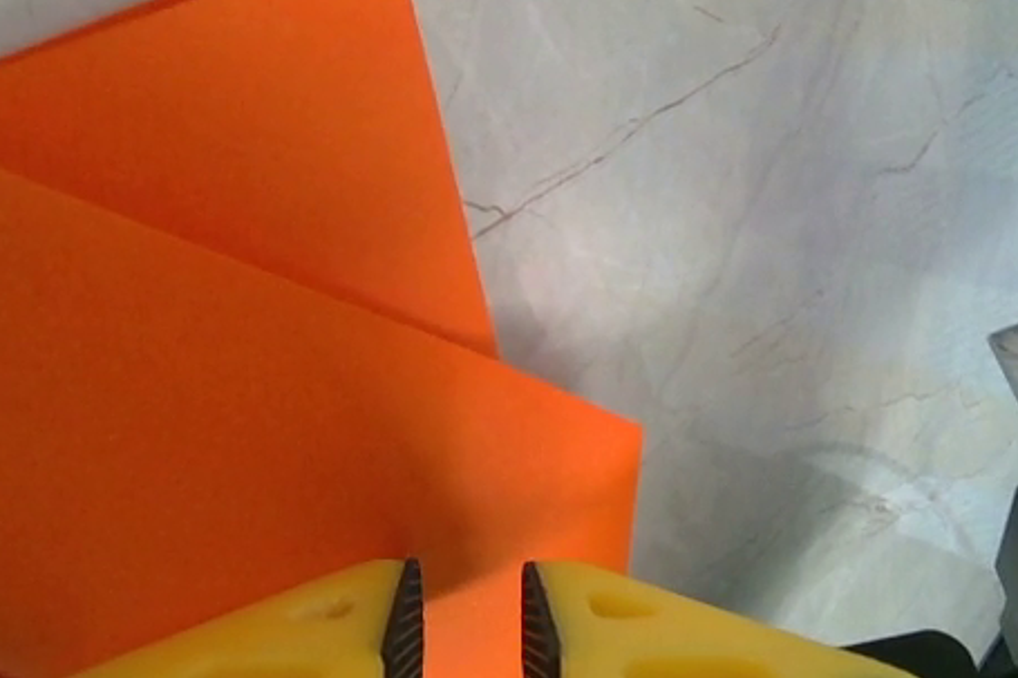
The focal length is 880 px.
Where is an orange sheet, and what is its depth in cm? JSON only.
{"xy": [338, 437], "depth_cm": 8.2}
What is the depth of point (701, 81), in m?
0.122
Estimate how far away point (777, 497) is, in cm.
17.3
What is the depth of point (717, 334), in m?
0.142
